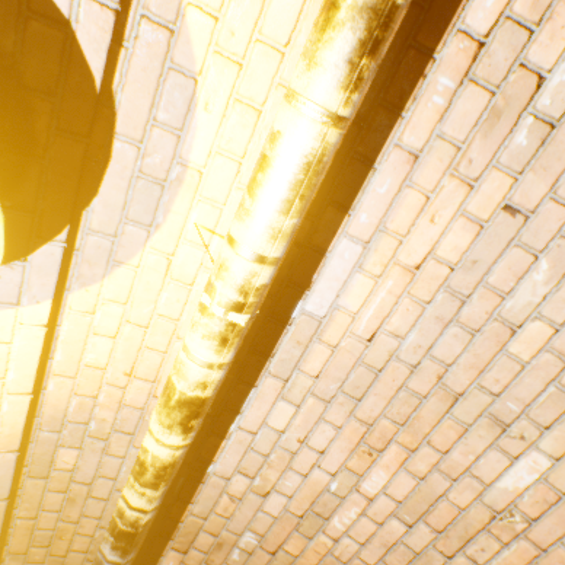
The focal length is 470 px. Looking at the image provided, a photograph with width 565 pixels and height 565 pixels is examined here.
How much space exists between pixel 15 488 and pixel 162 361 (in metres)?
0.98

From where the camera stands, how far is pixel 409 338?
5.23 ft

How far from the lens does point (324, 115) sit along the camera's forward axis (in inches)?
36.8

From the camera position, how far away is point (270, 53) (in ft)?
4.25

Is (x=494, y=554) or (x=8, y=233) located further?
(x=494, y=554)

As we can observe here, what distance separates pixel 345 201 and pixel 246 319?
536 millimetres

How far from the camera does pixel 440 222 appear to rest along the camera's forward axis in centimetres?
144

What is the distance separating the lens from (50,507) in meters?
2.14

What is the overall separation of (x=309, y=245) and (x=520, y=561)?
4.57 feet

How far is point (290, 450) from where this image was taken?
1901mm

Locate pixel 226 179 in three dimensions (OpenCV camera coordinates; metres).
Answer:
(-0.17, -0.30, 1.45)

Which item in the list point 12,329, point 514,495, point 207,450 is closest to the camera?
point 12,329

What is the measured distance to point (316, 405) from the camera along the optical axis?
5.87 ft

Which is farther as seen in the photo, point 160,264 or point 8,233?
point 160,264

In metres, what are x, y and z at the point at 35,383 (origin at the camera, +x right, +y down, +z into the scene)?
(-0.85, 0.36, 1.61)

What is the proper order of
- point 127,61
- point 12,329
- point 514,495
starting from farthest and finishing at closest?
point 514,495
point 12,329
point 127,61

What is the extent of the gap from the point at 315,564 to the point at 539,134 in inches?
77.6

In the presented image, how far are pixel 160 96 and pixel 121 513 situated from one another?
4.32 ft

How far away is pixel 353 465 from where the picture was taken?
72.5 inches

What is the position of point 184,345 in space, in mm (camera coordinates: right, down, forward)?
(-259, 173, 1235)

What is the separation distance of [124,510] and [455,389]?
47.4 inches

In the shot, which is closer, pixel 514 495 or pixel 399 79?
pixel 399 79

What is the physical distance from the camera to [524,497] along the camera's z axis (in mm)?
1571
